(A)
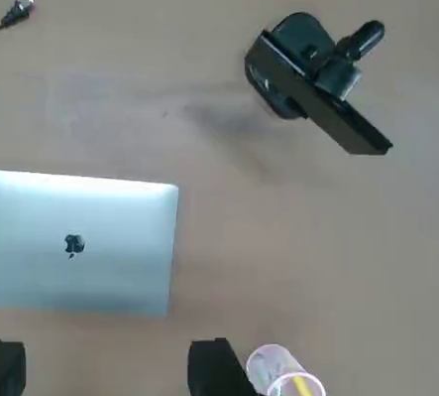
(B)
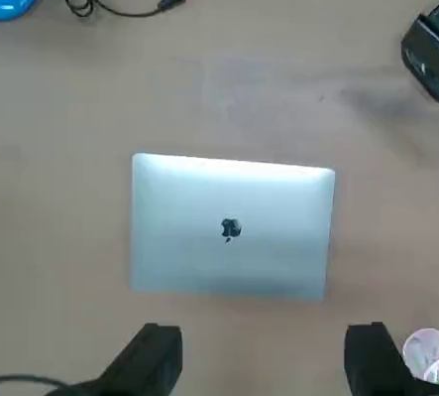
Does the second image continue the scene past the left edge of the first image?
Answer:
yes
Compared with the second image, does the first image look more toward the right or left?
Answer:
right
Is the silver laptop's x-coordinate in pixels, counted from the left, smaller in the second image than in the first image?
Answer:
no
